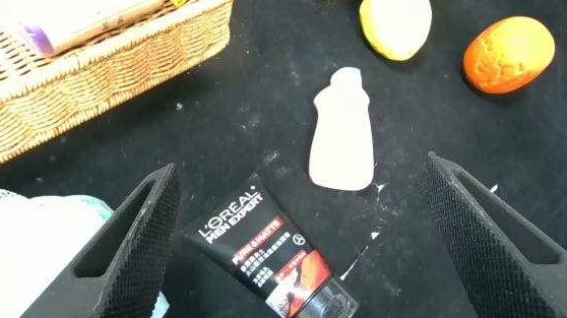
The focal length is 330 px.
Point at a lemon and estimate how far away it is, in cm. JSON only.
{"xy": [396, 19], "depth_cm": 31.3}
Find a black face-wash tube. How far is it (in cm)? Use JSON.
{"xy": [247, 235], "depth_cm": 23.9}
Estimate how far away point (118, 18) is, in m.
0.24
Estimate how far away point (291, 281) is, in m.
0.22
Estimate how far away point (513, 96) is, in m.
0.39
